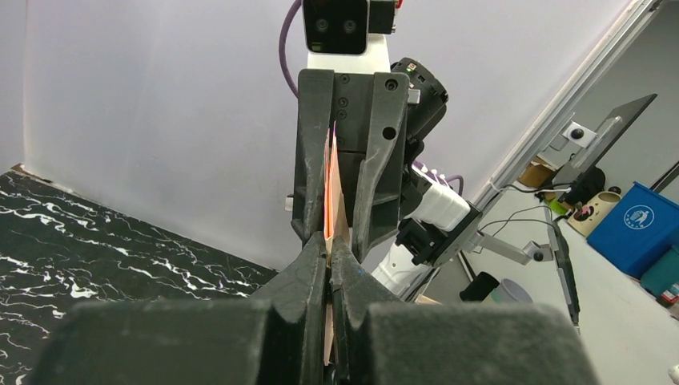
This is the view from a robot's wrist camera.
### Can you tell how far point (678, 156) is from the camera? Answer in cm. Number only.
233.7

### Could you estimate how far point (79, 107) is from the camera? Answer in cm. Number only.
73.7

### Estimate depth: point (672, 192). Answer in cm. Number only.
231.7

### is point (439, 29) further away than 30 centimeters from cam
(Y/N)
Y

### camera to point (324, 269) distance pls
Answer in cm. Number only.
10.2

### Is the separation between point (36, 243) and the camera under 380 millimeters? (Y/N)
N

